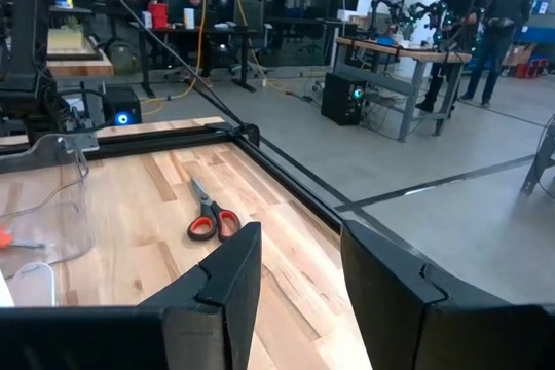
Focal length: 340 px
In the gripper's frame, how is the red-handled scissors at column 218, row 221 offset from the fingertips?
9.6 cm left, 16.7 cm down, 34.3 cm forward

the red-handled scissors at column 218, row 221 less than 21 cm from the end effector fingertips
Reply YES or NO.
NO

